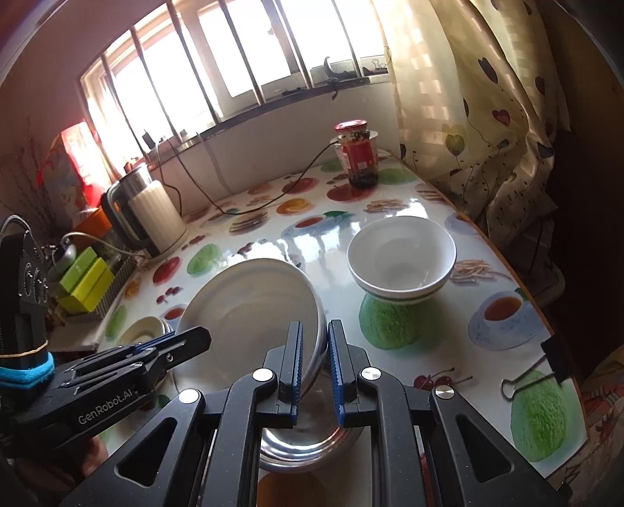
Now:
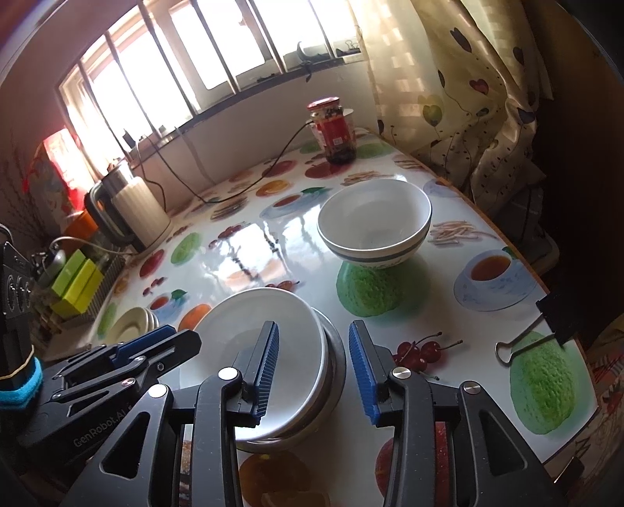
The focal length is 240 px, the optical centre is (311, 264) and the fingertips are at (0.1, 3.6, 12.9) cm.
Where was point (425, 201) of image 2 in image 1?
[450, 245]
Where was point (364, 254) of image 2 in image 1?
[391, 294]
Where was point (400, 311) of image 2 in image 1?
[418, 346]
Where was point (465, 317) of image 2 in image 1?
[476, 355]
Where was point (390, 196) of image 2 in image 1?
[416, 235]
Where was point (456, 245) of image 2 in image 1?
[473, 284]
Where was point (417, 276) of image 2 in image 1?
[436, 314]
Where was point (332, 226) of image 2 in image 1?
[361, 261]
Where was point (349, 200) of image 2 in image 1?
[377, 234]
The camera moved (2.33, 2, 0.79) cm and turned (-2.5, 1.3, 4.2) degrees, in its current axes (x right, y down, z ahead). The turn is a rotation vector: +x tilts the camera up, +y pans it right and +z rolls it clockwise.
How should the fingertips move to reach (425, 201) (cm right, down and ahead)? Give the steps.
Match in image 1: (450, 245)
Lens distortion: too large to triangulate
Depth ≈ 20.2 cm
Right of the camera ≈ 10.7 cm
Down from the camera ≈ -5.9 cm
From the fingertips = (right, down, depth) - fingertips = (10.7, -5.9, 20.2) - (0.1, 3.6, 12.9) = (10.6, -9.5, 7.3) cm
Between the fingers? no
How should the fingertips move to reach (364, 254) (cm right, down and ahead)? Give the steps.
Match in image 1: (391, 294)
Lens distortion: small
With the camera's turn undone = (391, 294) rotated by (2.5, -1.3, -4.2) degrees = (386, 278)
Disparity in y = 278 - 254 = 24 px
Pixels from centre = 278 - 264 = 14 px
Depth = (focal length · move down - pixels from centre · move ahead) / disparity = (240 · 2 - 14 · 0.79) / 24 = (480 - 11.06) / 24 = 468.94 / 24 = 19.5 cm
Right of the camera = (x - centre x) · depth / focal length = (364 - 311) · 19.5 / 240 = 4.3 cm
Down from the camera = (y - centre y) · depth / focal length = (254 - 264) · 19.5 / 240 = -0.8 cm
From the fingertips = (right, down, depth) - fingertips = (4.3, -0.8, 19.5) - (0.1, 3.6, 12.9) = (4.2, -4.4, 6.6) cm
Between the fingers? no
